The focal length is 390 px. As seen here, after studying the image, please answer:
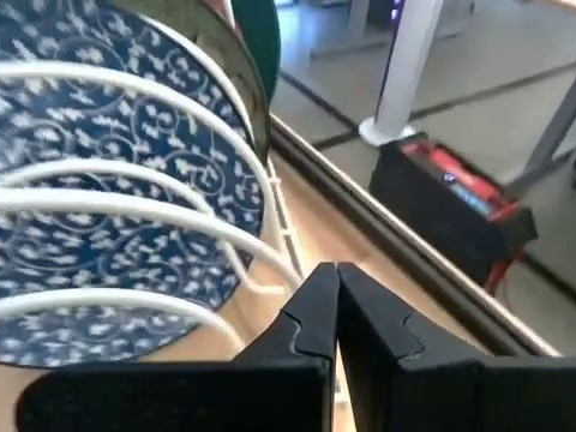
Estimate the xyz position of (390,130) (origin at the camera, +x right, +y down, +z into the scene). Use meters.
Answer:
(0.524, -0.438, 1.949)

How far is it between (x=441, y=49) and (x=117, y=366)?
11.361 ft

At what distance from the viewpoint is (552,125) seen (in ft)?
5.555

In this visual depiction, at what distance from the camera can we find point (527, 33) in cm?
338.2

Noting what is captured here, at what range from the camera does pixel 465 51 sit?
2996mm

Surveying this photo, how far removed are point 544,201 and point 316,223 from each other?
70.77 inches

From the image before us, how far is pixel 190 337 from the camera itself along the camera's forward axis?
26.8cm

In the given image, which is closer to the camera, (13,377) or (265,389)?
(265,389)

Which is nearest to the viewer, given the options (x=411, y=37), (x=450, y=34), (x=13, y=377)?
(x=13, y=377)

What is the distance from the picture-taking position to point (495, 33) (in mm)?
3318

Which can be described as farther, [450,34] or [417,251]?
[450,34]

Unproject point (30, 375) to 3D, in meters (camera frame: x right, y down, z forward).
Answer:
(-0.155, 0.096, 0.243)

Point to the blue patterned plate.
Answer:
[85, 180]

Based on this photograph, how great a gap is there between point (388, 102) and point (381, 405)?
6.377ft

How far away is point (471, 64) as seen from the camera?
2816 mm

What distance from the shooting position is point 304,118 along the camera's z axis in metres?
2.137

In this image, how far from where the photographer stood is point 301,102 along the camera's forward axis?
7.451ft

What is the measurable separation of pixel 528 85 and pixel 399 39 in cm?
157.5
